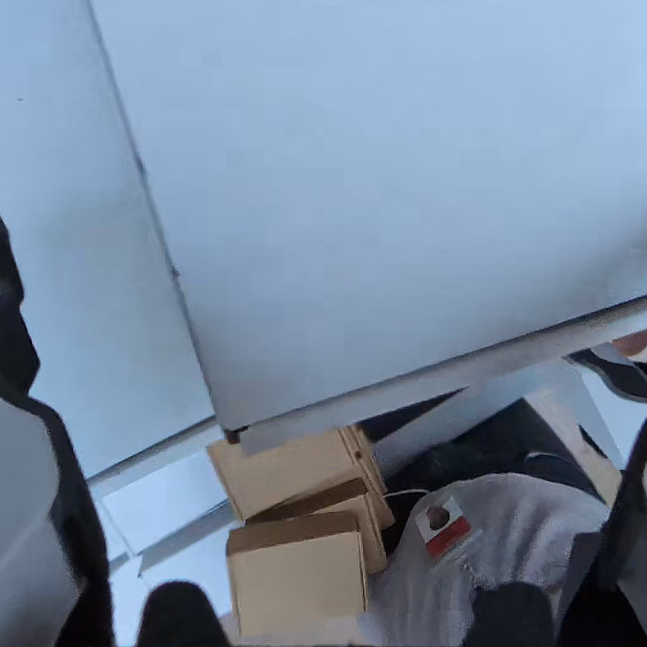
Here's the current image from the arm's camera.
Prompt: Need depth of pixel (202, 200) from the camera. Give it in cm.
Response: 11.9cm

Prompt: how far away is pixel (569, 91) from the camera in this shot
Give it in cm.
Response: 12.1cm

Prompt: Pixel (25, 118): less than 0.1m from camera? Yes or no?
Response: no

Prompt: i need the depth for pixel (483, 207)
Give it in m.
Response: 0.124m

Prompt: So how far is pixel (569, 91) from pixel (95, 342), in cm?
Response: 12.7cm

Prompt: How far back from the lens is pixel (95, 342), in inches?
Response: 6.8in

